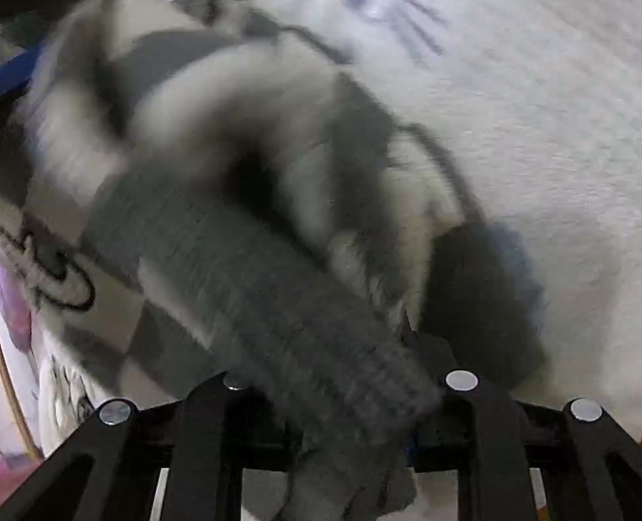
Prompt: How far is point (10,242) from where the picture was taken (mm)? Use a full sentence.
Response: Point (10,242) has a depth from the camera of 124 millimeters.

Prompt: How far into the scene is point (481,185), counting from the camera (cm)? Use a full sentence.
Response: Point (481,185) lies at roughly 15.0 centimeters from the camera.

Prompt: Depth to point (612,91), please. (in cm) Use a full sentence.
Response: From the lens, point (612,91) is about 11.3 centimeters away.

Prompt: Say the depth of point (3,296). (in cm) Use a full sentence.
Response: From where the picture was taken, point (3,296) is about 77.5 centimeters away.

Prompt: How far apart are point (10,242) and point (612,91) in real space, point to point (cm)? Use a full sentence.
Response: The distance separating point (10,242) and point (612,91) is roughly 23.4 centimeters.

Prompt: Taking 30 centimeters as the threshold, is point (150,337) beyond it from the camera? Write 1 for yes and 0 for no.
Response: 0

